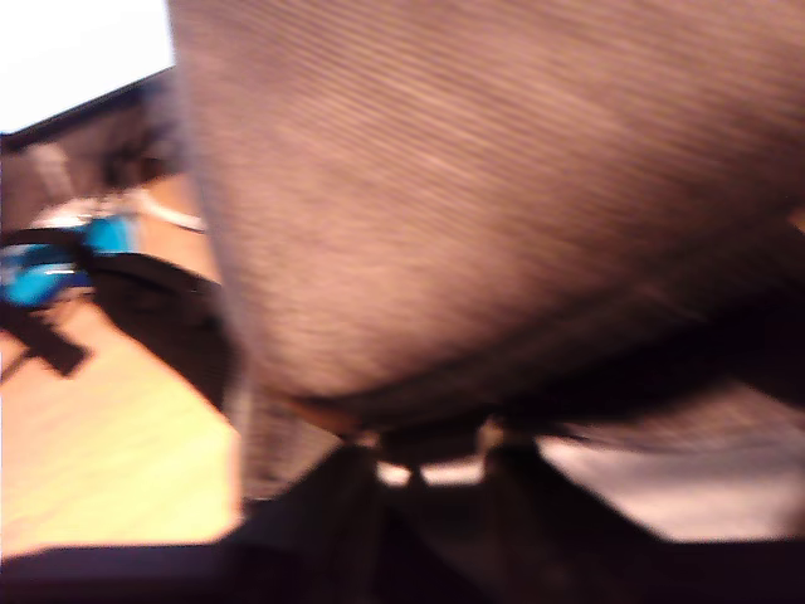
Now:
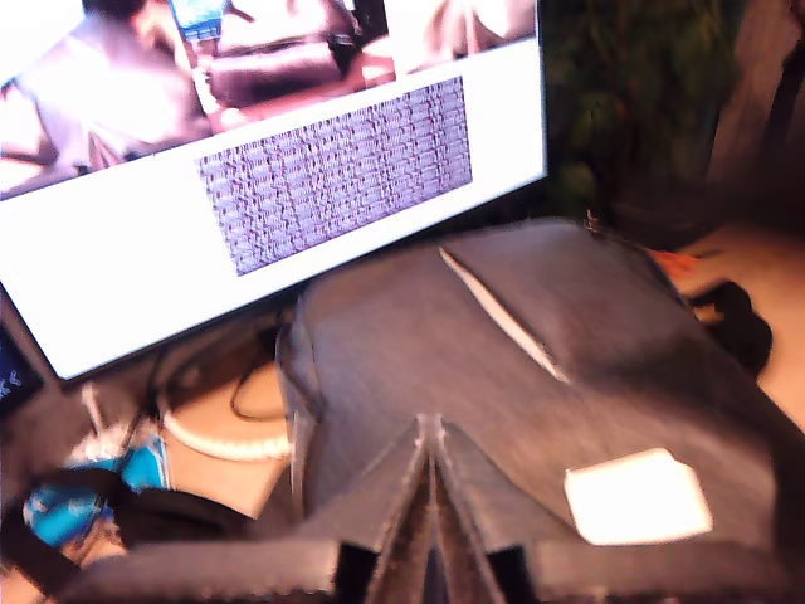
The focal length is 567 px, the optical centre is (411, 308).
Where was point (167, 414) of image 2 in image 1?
[137, 187]
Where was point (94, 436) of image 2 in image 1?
[63, 204]
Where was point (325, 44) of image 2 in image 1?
out of view
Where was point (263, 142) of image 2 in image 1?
out of view
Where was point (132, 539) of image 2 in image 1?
[103, 301]
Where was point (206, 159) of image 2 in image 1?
out of view
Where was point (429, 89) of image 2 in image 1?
out of view
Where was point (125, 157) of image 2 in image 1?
out of view
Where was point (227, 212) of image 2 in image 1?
out of view
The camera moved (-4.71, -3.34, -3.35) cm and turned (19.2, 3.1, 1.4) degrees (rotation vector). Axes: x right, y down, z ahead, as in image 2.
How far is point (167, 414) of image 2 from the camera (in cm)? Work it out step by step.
Match in image 1: (137, 187)
Lens distortion: small
Corrected for the turn = (137, 187) rotated by (-19.2, -3.1, -1.4) degrees = (101, 386)
Shift in x = 101 - 167 = -66 px
Pixels from centre = 101 - 411 = -310 px
Depth = (focal length × move right - pixels from centre × move ahead) / shift = (567 × (-4.71) - (-310) × (-3.35)) / (-66) = (-2670.57 - 1038.5) / (-66) = -3709.07 / (-66) = 56.2 cm
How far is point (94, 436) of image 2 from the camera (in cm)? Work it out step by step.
Match in image 1: (63, 204)
Lens distortion: small
Corrected for the turn = (63, 204) rotated by (-19.2, -3.1, -1.4) degrees = (20, 405)
Shift in x = 20 - 94 = -74 px
Pixels from centre = 20 - 411 = -391 px
Depth = (focal length × move right - pixels from centre × move ahead) / shift = (567 × (-4.71) - (-391) × (-3.35)) / (-74) = (-2670.57 - 1309.85) / (-74) = -3980.42 / (-74) = 53.8 cm
